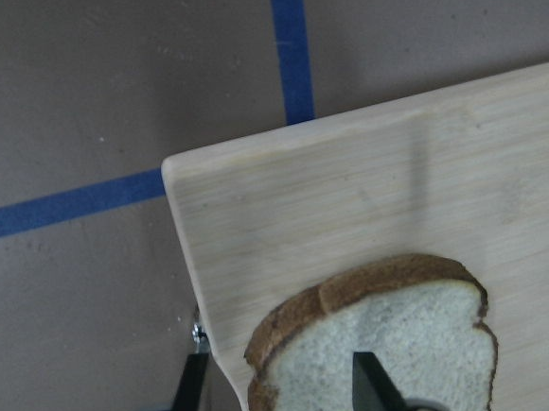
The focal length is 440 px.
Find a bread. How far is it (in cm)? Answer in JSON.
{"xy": [411, 308], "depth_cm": 16.0}
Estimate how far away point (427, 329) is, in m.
0.167
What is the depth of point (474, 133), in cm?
14.8
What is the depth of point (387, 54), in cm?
14.2
